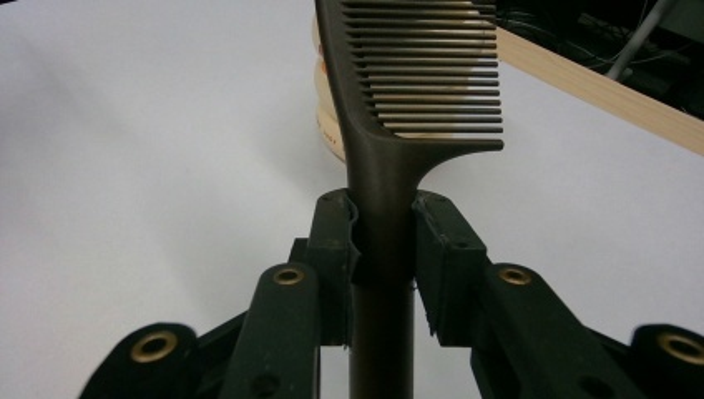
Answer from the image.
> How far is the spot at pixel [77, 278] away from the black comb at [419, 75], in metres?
Roughly 0.219 metres.
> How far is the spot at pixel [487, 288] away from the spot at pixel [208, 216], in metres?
Roughly 0.202 metres.
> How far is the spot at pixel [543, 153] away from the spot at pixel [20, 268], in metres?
Roughly 0.352 metres.
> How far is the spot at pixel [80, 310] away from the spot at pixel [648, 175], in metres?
Roughly 0.379 metres.
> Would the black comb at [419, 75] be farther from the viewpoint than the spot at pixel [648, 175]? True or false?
False.
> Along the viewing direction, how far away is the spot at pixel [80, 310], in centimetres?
Looks like 19.3 centimetres.
